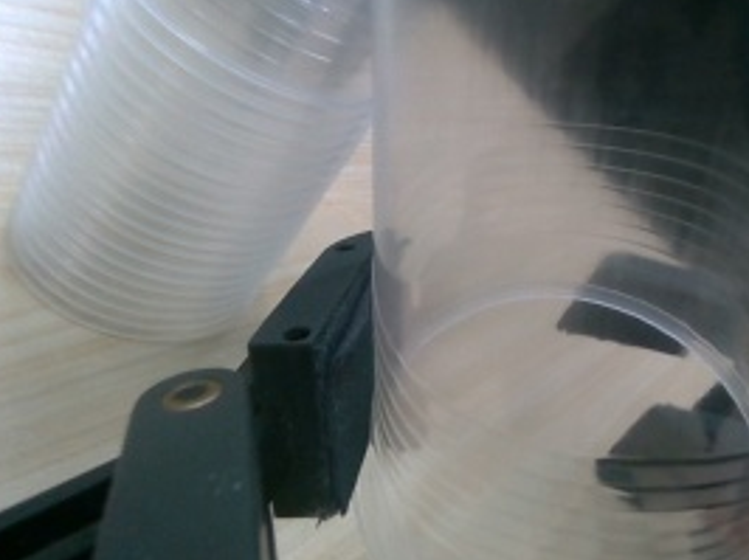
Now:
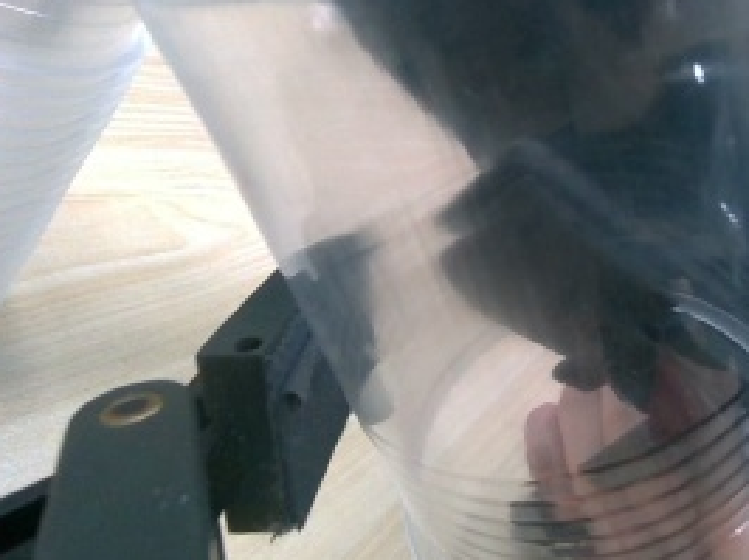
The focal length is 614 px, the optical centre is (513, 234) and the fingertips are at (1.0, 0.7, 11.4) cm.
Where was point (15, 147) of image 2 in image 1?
[294, 167]
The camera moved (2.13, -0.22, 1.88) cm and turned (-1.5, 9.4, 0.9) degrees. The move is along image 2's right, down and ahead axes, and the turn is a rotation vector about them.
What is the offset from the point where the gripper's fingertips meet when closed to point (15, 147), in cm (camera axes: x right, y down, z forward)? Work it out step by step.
Same point in image 1: (294, 167)
Lens distortion: small
Corrected for the turn = (294, 167) rotated by (1.5, -9.4, -0.9) degrees = (170, 149)
Shift in x = 170 - 15 = 155 px
Pixels from centre = 170 - 513 = -343 px
Depth = (focal length · move right - pixels from centre · move ahead) / shift = (614 · 2.13 - (-343) · 1.88) / 155 = (1307.82 - (-644.84)) / 155 = 1952.66 / 155 = 12.6 cm
Right of the camera = (x - centre x) · depth / focal length = (15 - 513) · 12.6 / 614 = -10.2 cm
Down from the camera = (y - centre y) · depth / focal length = (147 - 234) · 12.6 / 614 = -1.8 cm
From the fingertips = (right, down, depth) - fingertips = (-10.2, -1.8, 12.6) - (1.0, 0.7, 11.4) = (-11.2, -2.5, 1.2) cm
Would closing now pinch that exact spot? no
